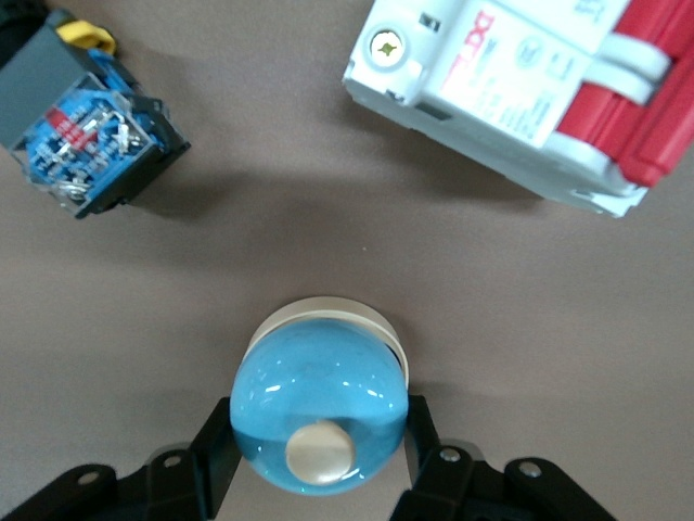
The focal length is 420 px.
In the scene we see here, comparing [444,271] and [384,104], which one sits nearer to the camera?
[384,104]

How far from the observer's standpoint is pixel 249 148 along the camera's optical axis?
0.448 feet

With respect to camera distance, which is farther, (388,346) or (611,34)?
(388,346)

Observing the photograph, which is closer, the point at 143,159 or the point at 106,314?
the point at 143,159

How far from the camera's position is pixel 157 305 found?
0.494 feet

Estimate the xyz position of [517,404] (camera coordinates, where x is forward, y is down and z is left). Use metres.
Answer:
(0.157, 0.054, -0.063)

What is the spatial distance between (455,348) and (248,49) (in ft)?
0.400

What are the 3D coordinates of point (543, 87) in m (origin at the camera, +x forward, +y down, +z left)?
(0.070, -0.030, -0.033)

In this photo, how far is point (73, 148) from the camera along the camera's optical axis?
0.364ft

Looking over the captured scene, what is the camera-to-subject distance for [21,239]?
0.476 feet

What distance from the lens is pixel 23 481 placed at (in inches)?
6.72

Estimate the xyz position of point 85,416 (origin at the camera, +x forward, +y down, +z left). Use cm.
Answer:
(16.3, 6.0, 10.3)

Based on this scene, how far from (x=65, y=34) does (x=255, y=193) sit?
0.064 m

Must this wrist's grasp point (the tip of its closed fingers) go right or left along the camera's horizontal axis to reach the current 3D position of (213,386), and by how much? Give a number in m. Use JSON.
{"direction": "left", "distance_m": 0.041}

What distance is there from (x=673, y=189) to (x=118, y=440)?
221mm

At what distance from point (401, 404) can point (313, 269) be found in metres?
0.053

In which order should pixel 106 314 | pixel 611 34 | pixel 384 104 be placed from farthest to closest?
pixel 106 314
pixel 384 104
pixel 611 34

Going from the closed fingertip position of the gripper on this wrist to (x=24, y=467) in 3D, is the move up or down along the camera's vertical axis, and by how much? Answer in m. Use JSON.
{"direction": "down", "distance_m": 0.023}

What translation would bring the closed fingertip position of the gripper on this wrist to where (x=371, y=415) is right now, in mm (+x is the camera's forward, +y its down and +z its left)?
(-42, -15, -17)

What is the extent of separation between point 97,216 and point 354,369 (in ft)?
0.334

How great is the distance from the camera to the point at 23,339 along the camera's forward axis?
0.507 feet

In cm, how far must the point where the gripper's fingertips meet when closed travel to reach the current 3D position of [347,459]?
4.8

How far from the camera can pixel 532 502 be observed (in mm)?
94

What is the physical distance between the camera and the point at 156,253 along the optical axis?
0.146 meters

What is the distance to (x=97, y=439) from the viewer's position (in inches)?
6.50

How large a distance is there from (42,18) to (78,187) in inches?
1.73

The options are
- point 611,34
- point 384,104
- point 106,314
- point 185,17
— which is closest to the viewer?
point 611,34
